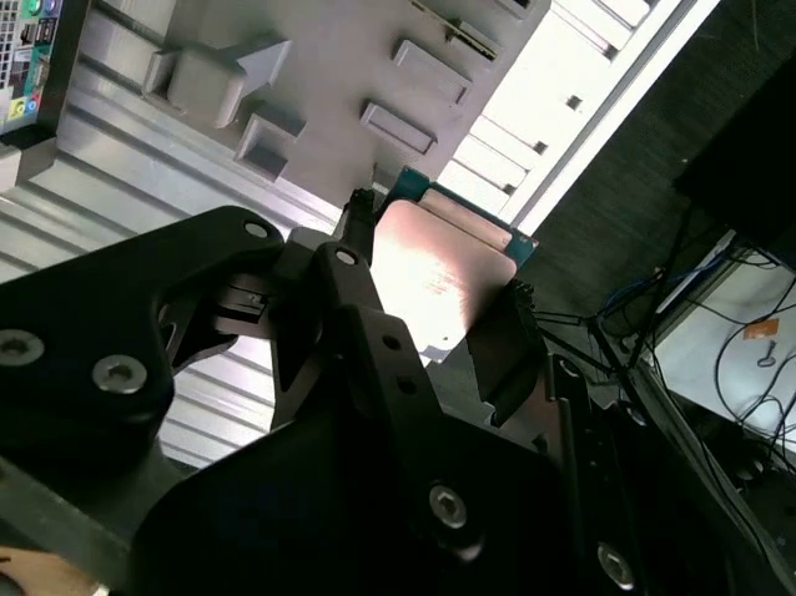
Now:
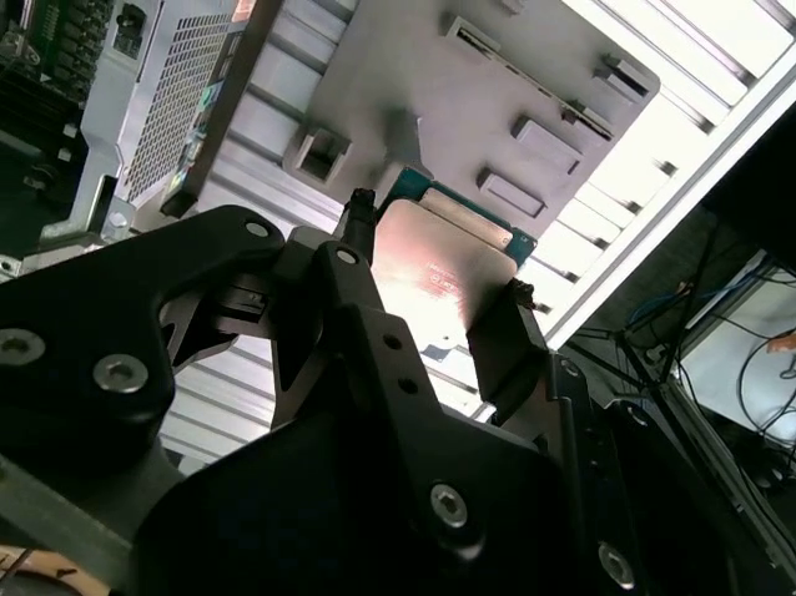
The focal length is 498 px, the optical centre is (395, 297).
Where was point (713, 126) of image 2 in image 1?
[616, 51]
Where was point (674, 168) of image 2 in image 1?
[579, 101]
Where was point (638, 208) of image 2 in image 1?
[543, 148]
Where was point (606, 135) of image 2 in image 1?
[490, 54]
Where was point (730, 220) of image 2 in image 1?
[701, 200]
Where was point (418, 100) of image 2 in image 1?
[285, 20]
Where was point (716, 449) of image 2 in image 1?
[687, 436]
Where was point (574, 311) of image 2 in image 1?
hidden
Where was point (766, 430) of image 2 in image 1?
[745, 420]
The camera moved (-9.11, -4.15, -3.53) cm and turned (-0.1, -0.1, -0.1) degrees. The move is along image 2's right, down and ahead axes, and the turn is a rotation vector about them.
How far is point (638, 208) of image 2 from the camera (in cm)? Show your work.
Match in image 1: (543, 148)
Lens distortion: small
With the camera's turn undone = (543, 148) rotated by (0.1, 0.1, 0.1) degrees = (544, 147)
Disparity in x = 544 − 638 = -94 px
Pixels from centre = 544 − 395 = 149 px
Depth = (focal length × move right − pixels from centre × move ahead) / disparity = (498 × (-9.11) − 149 × (-3.53)) / (-94) = (-4536.78 − (-525.97)) / (-94) = -4010.81 / (-94) = 42.7 cm
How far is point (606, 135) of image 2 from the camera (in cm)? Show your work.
Match in image 1: (490, 54)
Lens distortion: small
With the camera's turn undone = (490, 54) rotated by (0.1, 0.1, 0.1) degrees = (491, 53)
Disparity in x = 491 − 606 = -115 px
Pixels from centre = 491 − 395 = 96 px
Depth = (focal length × move right − pixels from centre × move ahead) / disparity = (498 × (-9.11) − 96 × (-3.53)) / (-115) = (-4536.78 − (-338.88)) / (-115) = -4197.9 / (-115) = 36.5 cm
